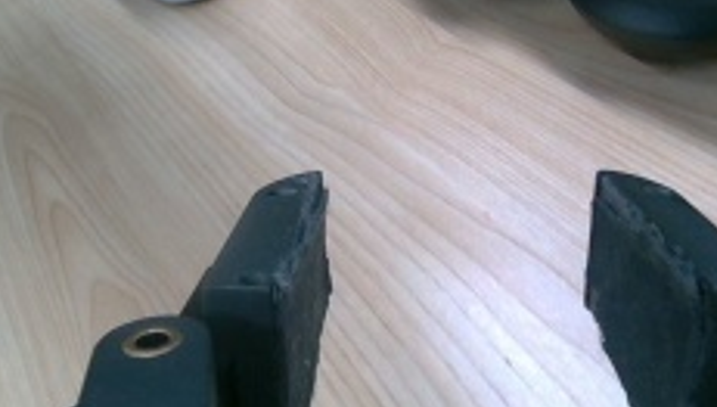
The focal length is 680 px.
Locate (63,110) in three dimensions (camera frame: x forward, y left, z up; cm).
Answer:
(36.2, 15.3, 4.9)

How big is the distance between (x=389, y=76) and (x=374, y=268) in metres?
0.099

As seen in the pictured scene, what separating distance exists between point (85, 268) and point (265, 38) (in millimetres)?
142

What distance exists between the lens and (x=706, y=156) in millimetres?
225

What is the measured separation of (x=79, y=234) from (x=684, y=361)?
27.5 centimetres

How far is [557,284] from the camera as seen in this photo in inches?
8.47

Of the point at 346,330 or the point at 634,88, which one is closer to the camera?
the point at 346,330

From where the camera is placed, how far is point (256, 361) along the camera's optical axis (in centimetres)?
7.3

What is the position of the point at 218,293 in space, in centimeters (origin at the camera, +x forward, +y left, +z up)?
(7.2, 1.4, -0.9)

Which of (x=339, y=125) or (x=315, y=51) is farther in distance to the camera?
(x=315, y=51)

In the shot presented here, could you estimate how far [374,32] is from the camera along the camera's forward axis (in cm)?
32.2

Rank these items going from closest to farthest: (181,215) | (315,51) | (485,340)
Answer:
1. (485,340)
2. (181,215)
3. (315,51)

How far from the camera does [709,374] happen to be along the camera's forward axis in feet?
0.235

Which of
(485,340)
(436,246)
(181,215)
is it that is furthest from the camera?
(181,215)

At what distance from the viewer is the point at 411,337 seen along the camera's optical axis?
0.724 ft

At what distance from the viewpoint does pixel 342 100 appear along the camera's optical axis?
0.300 meters

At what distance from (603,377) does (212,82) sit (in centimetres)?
23.0

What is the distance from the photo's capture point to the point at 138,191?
30.5 cm

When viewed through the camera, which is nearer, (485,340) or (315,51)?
(485,340)

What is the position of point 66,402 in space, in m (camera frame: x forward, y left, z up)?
(0.249, 0.103, -0.071)

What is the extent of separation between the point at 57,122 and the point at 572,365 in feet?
0.928

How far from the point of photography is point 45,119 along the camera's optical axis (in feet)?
1.187

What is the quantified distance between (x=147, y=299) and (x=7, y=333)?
2.42 inches
